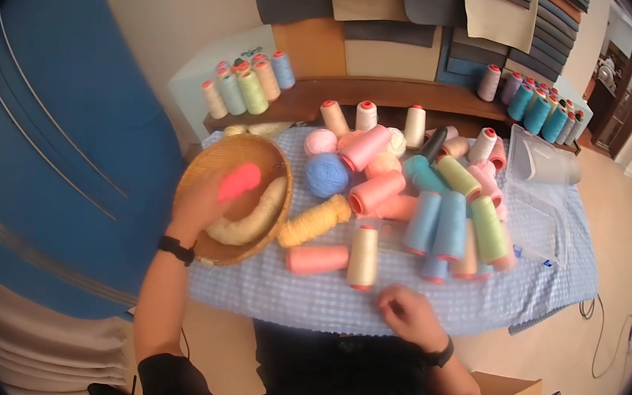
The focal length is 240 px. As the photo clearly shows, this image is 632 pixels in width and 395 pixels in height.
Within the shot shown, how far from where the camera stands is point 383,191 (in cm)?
40.7

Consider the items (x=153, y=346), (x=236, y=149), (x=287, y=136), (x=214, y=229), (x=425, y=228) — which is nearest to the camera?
(x=153, y=346)

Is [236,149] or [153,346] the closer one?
[153,346]

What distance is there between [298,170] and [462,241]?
1.304ft

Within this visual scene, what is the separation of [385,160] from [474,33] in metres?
0.391

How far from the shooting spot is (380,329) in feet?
1.269

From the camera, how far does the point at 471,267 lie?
0.347 meters

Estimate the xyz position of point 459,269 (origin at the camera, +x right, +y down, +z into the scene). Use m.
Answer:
(0.255, 0.128, 0.356)

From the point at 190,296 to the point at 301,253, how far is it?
28.1cm

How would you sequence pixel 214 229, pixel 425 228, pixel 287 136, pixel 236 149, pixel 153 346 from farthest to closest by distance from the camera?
pixel 287 136
pixel 236 149
pixel 214 229
pixel 425 228
pixel 153 346

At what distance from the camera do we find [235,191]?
1.530 feet

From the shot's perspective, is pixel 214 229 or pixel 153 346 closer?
pixel 153 346

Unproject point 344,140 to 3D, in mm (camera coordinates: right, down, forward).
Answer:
(64, -128, 521)

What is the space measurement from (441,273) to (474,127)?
41.3 cm

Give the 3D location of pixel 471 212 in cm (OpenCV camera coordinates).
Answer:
(27.9, 2.7, 36.4)

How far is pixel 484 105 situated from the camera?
499 millimetres

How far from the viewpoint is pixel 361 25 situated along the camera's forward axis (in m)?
0.478

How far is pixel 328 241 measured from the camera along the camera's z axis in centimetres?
47.6

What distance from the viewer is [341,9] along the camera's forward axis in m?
0.431

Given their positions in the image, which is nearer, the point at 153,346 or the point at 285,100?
the point at 153,346

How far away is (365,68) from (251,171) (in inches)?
17.12

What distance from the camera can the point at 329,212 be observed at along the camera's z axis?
44.8cm

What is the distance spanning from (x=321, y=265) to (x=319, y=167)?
0.604ft
